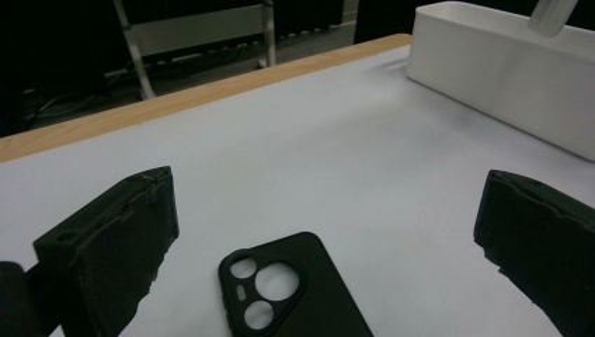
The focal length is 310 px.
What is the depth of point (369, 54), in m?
0.575
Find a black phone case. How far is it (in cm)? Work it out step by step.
Position in the image: (299, 295)
Edges: (221, 284), (344, 284)
Apparent span = 344 − 221 = 123 px
Physical span ≈ 7.9 cm
Depth = focal length × physical span / apparent span = 310 × 7.9 / 123 = 19.9 cm
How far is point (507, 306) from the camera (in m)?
0.196
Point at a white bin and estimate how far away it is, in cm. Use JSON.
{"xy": [504, 77], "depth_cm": 34.1}
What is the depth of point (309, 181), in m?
0.284
